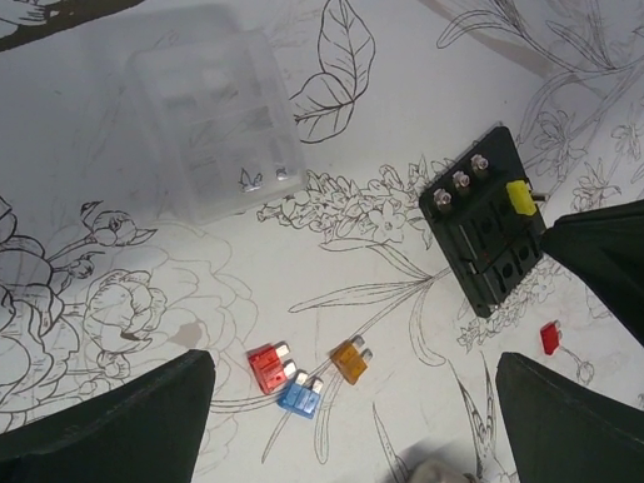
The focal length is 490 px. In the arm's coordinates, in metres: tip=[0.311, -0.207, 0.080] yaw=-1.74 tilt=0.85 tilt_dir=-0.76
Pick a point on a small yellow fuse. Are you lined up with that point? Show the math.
Small yellow fuse: at (349, 357)
Where the gripper would land if lowered vertically: (252, 314)
Gap right in the image ≈ 0.048 m
Gap up in the image ≈ -0.027 m
Image right, in the arm's axes = (cos(yaw), sin(yaw)) = (cos(-1.74), sin(-1.74)) = (-0.168, -0.986)
Image up, in the arm's axes = (-sin(yaw), cos(yaw)) = (0.986, -0.168)
Move = gap right × image right + gap up × image up = 0.048 × (-0.168, -0.986) + (-0.027) × (0.986, -0.168) = (-0.035, -0.043) m
New position = tip + move = (0.311, -0.207) + (-0.035, -0.043) = (0.276, -0.250) m
Distance to move = √((-0.035)² + (-0.043)²) = 0.055 m
Lined up (within 0.02 m)? 0.055 ≥ 0.02, so no
